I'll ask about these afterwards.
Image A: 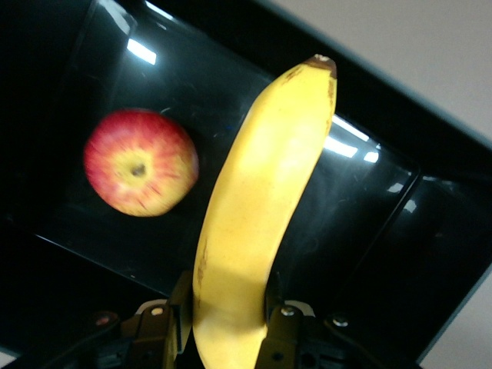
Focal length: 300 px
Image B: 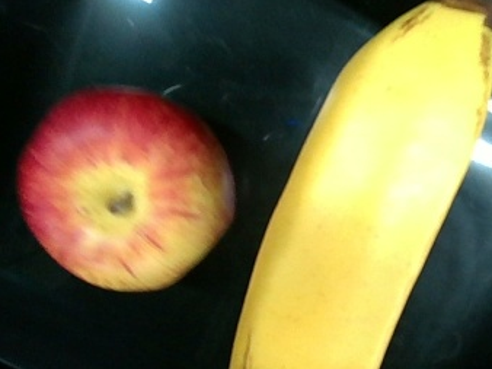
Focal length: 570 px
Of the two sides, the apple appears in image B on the left.
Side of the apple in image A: left.
